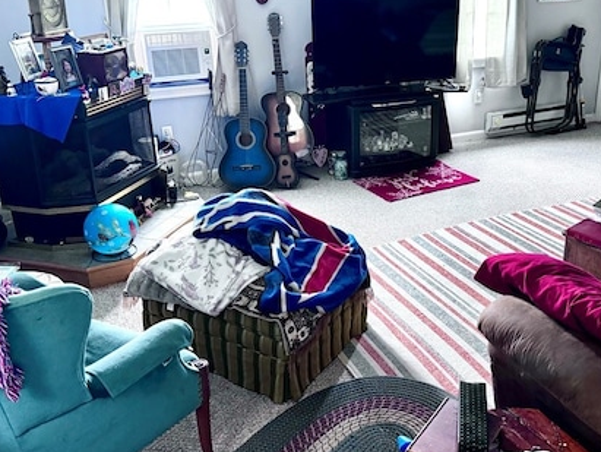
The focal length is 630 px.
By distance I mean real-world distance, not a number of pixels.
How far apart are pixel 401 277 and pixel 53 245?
187 centimetres

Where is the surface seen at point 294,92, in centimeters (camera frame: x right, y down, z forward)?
(-4, -100, 469)

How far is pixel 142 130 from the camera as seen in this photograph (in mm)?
3969

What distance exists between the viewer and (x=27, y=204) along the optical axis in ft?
11.5

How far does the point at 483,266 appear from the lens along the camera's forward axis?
6.57ft

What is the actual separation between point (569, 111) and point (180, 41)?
3.61 m

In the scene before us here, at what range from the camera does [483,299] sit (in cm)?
307

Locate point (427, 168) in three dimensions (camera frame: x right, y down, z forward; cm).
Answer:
(100, -45, 489)

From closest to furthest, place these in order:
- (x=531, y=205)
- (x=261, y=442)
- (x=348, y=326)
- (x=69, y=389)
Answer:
(x=69, y=389)
(x=261, y=442)
(x=348, y=326)
(x=531, y=205)

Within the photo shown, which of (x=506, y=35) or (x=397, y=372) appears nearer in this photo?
(x=397, y=372)

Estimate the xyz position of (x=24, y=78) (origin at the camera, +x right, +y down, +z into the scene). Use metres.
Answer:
(-1.39, -0.75, 3.31)

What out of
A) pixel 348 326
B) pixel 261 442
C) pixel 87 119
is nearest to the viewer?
pixel 261 442

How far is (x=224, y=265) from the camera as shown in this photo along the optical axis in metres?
2.39

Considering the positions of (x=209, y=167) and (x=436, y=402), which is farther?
(x=209, y=167)

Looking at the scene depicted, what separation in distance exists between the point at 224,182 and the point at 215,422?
2.46 meters

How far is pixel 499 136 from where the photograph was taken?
561 centimetres

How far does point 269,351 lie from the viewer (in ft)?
7.75

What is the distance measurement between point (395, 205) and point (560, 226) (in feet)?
3.51

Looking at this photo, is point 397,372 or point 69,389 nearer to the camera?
point 69,389

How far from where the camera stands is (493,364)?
1949 mm

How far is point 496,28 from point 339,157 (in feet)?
6.00

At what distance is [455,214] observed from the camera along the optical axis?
13.3 ft

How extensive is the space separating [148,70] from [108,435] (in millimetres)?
3140
